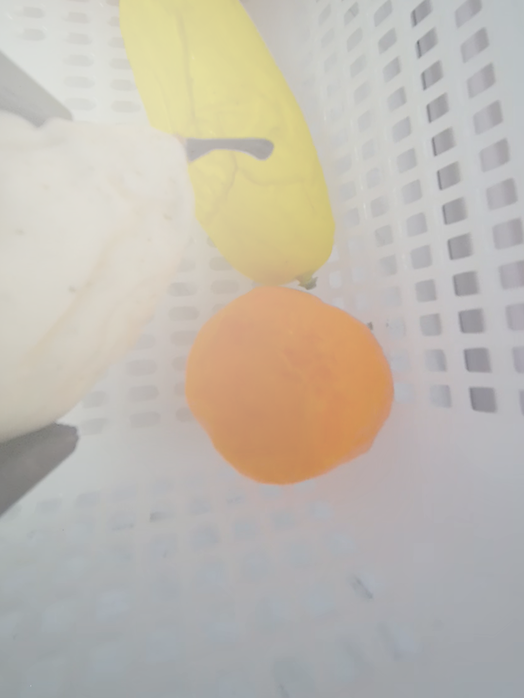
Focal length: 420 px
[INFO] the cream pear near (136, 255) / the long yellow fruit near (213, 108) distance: 7 centimetres
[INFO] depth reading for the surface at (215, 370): 12 centimetres
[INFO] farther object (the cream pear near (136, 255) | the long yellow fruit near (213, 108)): the long yellow fruit
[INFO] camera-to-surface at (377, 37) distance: 12 centimetres
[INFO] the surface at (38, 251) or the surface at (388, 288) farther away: the surface at (388, 288)
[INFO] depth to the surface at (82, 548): 12 centimetres
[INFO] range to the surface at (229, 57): 12 centimetres
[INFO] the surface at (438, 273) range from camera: 12 centimetres
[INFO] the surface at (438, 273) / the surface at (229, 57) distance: 9 centimetres
